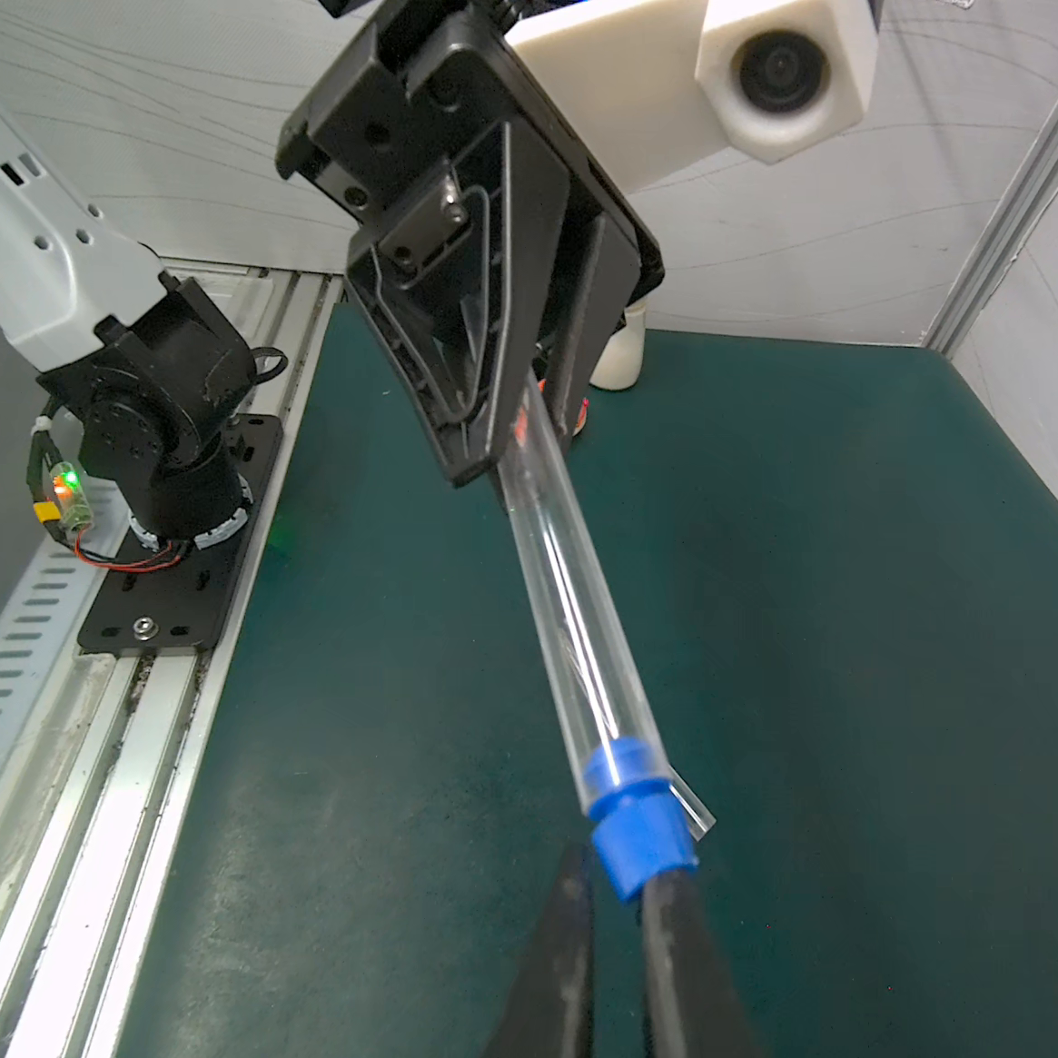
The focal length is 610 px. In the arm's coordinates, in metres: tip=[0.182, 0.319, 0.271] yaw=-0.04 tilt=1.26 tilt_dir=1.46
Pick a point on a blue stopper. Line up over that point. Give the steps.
Blue stopper: pixel (636, 839)
Spot straight below the gripper: (613, 879)
Offset right in the picture ≈ 0.002 m
Offset up in the picture ≈ 0.002 m
Picture right, in the arm's axes = (cos(yaw), sin(yaw)) = (cos(-0.04), sin(-0.04)) = (0.999, -0.040)
Picture up, in the arm's axes = (-sin(yaw), cos(yaw)) = (0.040, 0.999)
Move = offset right * picture right + offset up * picture up = 0.002 * (0.999, -0.040) + 0.002 * (0.040, 0.999) = (0.002, 0.002) m
New position = tip + move = (0.182, 0.319) + (0.002, 0.002) = (0.184, 0.321) m
Distance to move = sqrt(0.002^2 + 0.002^2) = 0.003 m
Lined up before moving (within 0.02 m)? 0.003 < 0.02, so yes
